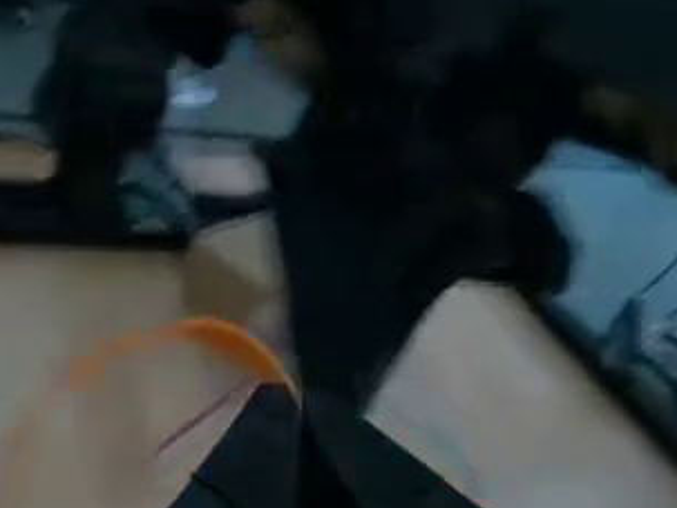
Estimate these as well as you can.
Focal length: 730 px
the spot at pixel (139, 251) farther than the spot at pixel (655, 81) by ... 0.37 m
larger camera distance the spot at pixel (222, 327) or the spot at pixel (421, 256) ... the spot at pixel (222, 327)
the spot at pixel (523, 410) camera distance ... 0.52 m
